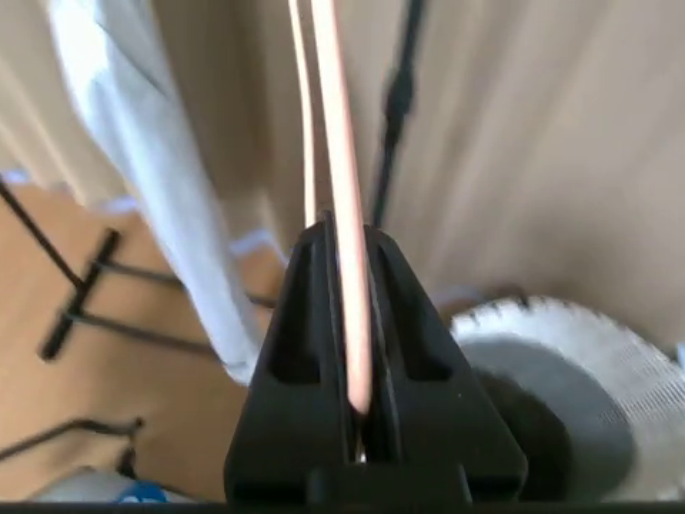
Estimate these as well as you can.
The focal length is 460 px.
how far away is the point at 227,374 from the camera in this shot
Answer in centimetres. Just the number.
106.6
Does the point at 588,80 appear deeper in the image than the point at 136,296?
No.
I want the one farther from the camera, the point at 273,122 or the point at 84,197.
point at 84,197
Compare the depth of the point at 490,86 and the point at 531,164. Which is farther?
point at 531,164
